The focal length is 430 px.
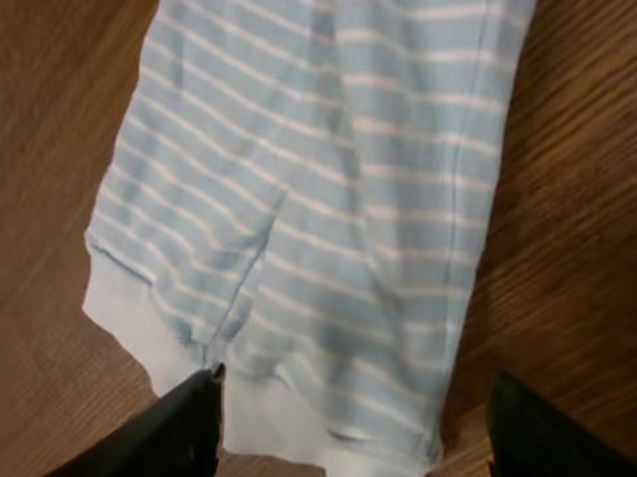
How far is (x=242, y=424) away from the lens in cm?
14.6

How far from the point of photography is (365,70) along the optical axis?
10.2 centimetres

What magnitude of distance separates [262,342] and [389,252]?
0.162 feet

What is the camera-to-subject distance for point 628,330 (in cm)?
10.5

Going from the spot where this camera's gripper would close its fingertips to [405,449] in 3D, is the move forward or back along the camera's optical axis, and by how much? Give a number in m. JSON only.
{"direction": "forward", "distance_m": 0.023}

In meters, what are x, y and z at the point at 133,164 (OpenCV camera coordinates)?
(-0.068, -0.027, 0.165)

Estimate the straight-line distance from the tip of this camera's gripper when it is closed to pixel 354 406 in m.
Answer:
0.029

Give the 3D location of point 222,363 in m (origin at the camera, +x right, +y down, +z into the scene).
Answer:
(-0.033, 0.043, 0.151)

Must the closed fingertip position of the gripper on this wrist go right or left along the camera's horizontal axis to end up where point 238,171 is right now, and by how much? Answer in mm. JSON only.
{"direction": "left", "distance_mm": 34}

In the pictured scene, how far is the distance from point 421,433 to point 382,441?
0.012 m

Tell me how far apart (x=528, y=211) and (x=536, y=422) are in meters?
0.065

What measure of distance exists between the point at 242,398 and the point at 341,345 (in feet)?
0.146

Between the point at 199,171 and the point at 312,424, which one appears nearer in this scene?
the point at 312,424

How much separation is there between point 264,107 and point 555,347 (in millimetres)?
114

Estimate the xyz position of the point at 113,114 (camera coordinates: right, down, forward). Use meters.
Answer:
(-0.084, -0.051, 0.185)

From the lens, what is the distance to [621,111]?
10.4cm

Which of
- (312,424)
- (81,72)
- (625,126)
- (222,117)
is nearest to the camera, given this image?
(625,126)

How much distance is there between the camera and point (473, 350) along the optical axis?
124mm

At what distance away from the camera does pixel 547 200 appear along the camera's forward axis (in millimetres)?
113

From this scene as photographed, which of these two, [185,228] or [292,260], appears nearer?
[292,260]

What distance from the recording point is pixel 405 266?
0.356ft

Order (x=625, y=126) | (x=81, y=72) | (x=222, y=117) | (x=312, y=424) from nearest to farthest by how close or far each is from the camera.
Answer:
(x=625, y=126) < (x=312, y=424) < (x=222, y=117) < (x=81, y=72)

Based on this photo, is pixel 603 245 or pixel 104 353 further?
pixel 104 353

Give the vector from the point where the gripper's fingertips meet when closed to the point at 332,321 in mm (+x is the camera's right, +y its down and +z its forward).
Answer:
(-4, -11, 27)

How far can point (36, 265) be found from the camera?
212mm

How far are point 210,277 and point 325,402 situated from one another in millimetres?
58

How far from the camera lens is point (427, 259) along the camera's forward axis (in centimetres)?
10.8
